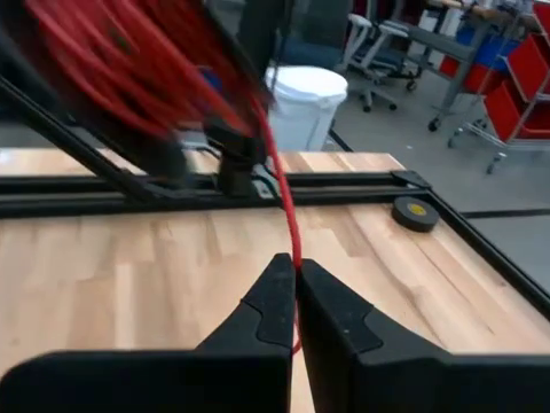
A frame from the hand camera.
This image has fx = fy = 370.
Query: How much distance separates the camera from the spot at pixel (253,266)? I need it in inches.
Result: 18.7
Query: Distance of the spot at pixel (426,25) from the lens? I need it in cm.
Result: 375.2
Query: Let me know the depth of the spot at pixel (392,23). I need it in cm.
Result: 341.0
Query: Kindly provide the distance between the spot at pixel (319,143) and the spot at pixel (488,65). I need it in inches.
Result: 75.8
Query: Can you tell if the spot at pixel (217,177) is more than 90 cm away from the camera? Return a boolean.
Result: false
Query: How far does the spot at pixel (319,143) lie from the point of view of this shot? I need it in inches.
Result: 75.6
